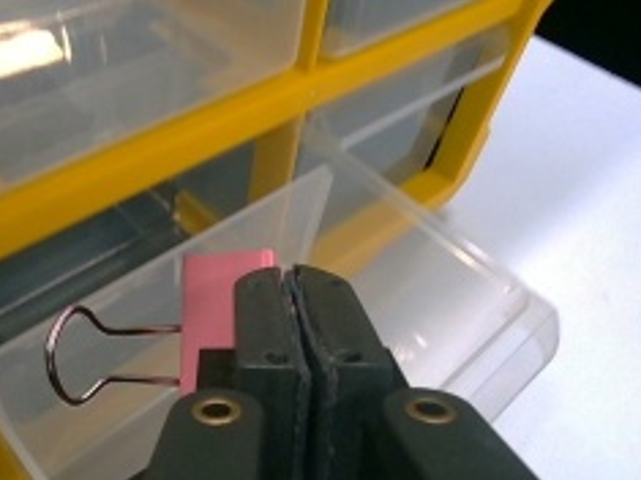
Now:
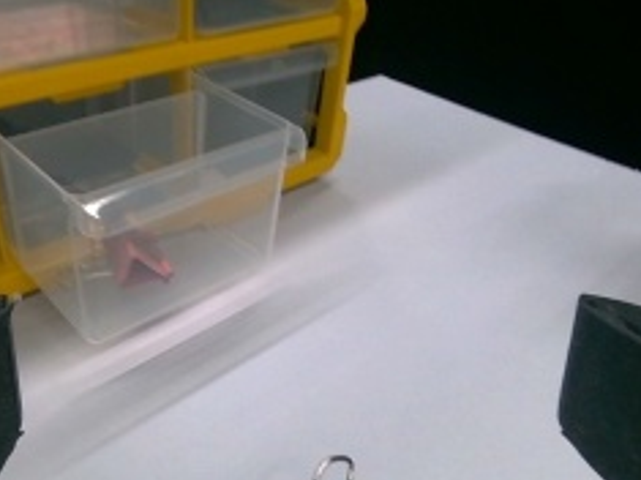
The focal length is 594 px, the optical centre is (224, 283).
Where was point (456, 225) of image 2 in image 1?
[631, 296]
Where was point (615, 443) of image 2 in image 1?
on the gripper
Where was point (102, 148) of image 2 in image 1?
[157, 299]
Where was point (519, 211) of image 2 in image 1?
out of view
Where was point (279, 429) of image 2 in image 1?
out of view
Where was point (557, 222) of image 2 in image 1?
out of view
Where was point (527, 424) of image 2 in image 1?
out of view
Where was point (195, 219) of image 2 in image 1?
out of view
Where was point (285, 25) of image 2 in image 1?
[451, 15]
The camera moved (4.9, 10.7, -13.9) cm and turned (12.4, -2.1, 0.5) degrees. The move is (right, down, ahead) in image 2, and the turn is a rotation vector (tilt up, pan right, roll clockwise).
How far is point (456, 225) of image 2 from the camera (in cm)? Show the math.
In image 1: (631, 296)
Lens distortion: small
Without the rotation = (631, 296) rotated by (-12.4, 2.1, -0.5) degrees = (677, 426)
Disparity in x = 677 - 456 = 221 px
Pixels from centre = 677 - 224 = 453 px
Depth = (focal length * move right - pixels from centre * move ahead) / disparity = (594 * 4.9 - 453 * (-13.9)) / 221 = (2910.6 - (-6296.7)) / 221 = 9207.3 / 221 = 41.7 cm
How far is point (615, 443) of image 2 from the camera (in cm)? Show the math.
In image 1: it moves with the camera, so can't triangulate
Depth by eye ~ 8.0 cm
